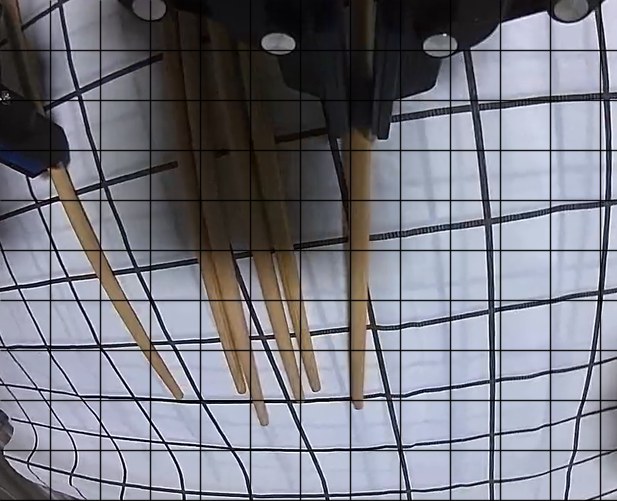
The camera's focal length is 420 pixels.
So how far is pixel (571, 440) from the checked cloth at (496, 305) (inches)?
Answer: 4.3
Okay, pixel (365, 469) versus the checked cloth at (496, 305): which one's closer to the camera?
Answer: checked cloth at (496, 305)
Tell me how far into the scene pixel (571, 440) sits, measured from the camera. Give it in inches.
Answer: 6.9
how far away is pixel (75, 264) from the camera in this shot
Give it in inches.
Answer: 7.1
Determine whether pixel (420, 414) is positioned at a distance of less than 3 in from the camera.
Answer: no
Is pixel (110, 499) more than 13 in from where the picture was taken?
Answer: no
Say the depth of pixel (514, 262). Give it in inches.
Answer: 5.5
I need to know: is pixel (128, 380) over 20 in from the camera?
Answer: no
